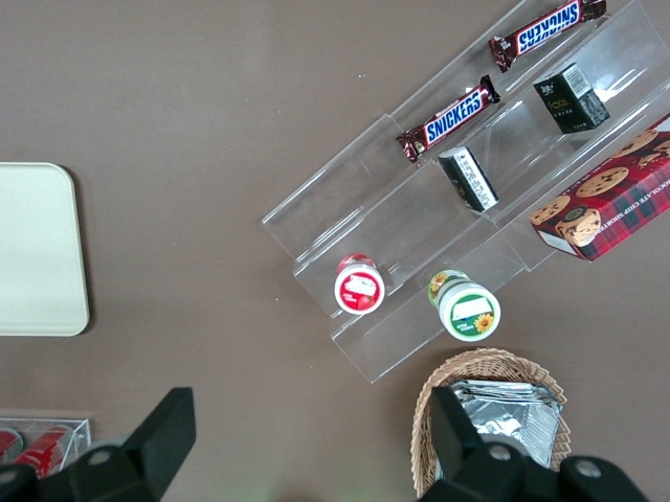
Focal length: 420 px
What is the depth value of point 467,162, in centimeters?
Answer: 42.7
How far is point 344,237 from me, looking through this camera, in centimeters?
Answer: 57.5
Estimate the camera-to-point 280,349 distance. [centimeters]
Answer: 62.4
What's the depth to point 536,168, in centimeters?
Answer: 56.2
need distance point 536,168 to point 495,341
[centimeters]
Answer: 25.5
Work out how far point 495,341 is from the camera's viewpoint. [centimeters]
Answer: 62.0
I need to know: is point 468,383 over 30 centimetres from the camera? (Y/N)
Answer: Y
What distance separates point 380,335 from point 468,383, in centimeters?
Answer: 15.1
